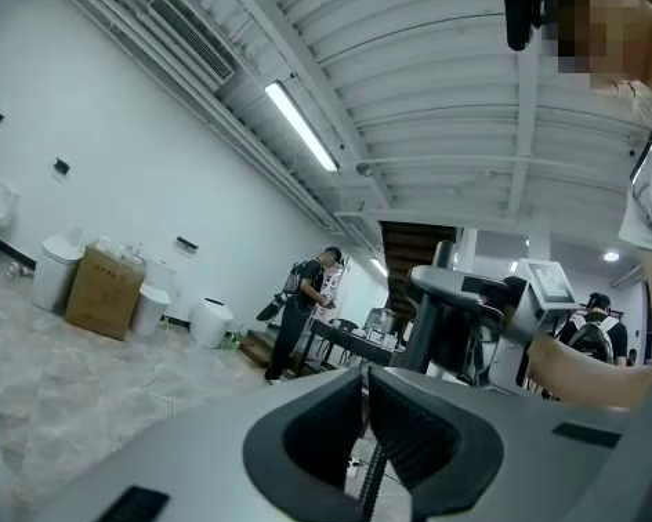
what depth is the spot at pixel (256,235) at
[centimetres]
324 cm
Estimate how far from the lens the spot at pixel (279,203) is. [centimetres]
347 cm
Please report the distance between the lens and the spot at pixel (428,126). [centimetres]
162 cm
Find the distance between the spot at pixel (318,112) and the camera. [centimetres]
207 cm
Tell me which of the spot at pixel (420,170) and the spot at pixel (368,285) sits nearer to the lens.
the spot at pixel (420,170)
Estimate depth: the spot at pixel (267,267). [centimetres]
346 cm
